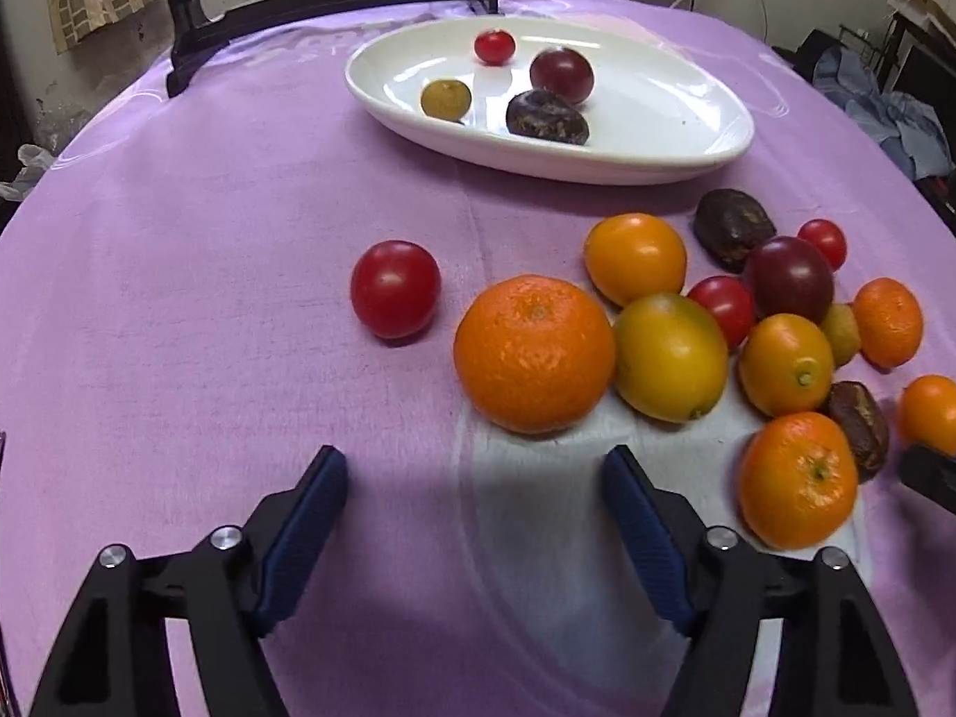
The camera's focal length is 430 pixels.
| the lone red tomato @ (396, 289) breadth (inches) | 1.2 |
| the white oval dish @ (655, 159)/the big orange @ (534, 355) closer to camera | big orange |
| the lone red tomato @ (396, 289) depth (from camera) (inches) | 5.1 |
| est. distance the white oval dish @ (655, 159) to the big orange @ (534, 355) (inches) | 4.2 |
